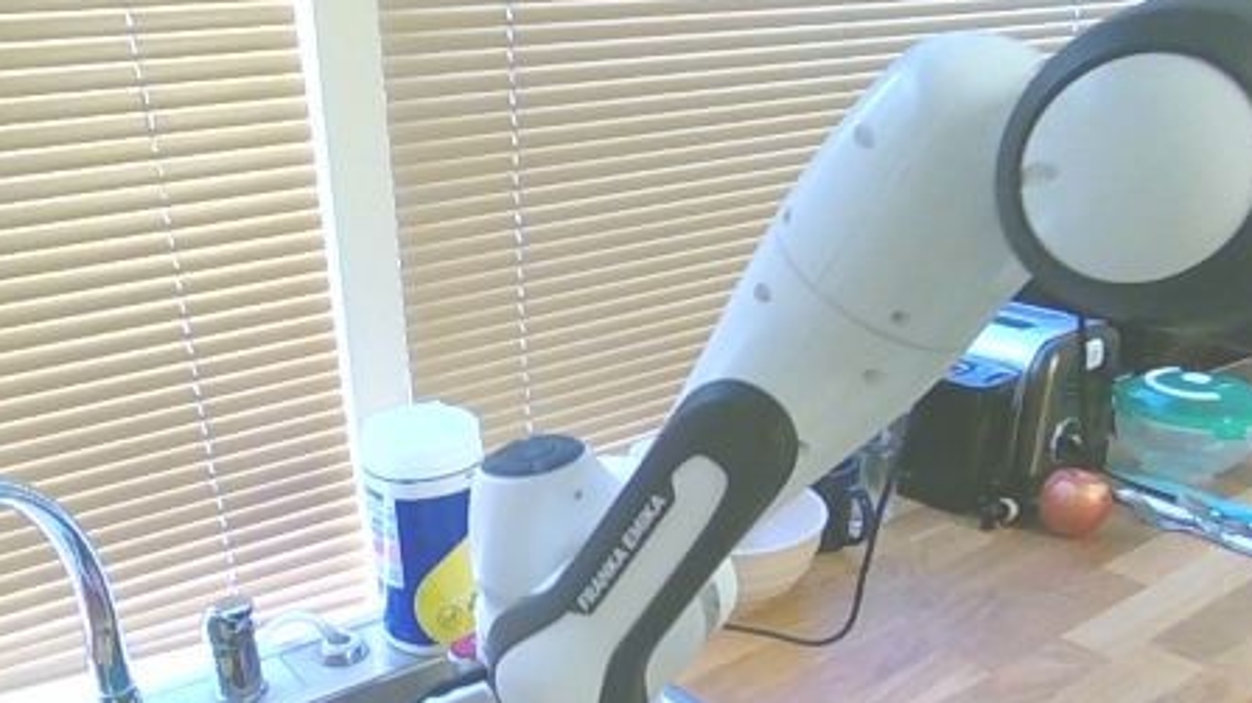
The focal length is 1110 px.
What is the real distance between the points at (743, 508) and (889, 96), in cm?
18.6
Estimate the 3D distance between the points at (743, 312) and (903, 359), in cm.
7.4
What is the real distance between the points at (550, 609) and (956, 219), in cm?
27.4
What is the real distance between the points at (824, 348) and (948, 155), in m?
0.09
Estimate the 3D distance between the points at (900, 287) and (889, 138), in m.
0.06
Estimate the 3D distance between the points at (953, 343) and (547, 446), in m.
0.28
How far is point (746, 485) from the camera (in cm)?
50.8
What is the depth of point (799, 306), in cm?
49.3
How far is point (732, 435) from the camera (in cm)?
50.4
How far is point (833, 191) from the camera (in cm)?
47.3
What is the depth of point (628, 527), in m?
0.55
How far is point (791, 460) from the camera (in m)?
0.51
